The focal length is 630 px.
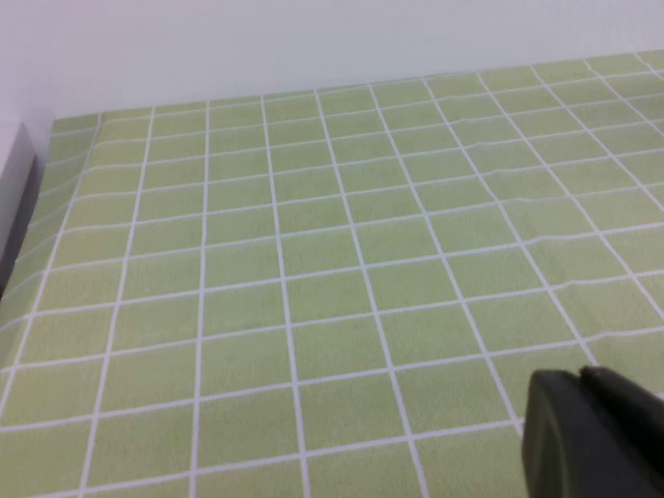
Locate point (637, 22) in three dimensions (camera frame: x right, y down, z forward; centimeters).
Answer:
(27.6, -21.2, 57.9)

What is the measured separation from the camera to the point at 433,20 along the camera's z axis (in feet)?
1.82

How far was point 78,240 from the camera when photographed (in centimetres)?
42.7

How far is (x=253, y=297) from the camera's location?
36.9 centimetres

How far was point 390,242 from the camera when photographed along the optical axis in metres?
0.40

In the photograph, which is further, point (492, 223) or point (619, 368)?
point (492, 223)

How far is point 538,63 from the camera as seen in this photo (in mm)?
590

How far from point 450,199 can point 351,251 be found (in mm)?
85

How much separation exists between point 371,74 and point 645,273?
315mm

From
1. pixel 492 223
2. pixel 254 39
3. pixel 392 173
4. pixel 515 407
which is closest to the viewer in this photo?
pixel 515 407

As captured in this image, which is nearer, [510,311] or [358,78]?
[510,311]

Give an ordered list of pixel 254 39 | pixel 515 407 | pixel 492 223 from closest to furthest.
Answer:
pixel 515 407 < pixel 492 223 < pixel 254 39

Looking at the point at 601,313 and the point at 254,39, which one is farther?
the point at 254,39

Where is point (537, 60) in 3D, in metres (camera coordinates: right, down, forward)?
(0.189, -0.181, 0.591)

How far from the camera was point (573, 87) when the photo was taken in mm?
549

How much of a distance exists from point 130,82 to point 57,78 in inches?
2.37

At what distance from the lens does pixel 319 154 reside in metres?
0.49

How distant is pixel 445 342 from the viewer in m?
0.33

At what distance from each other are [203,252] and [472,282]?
17.0 centimetres

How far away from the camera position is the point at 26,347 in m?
0.35

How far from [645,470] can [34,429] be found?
29.7 centimetres

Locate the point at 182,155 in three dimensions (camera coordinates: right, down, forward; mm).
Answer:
(-121, -80, 506)

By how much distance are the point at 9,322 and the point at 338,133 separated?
27.9cm
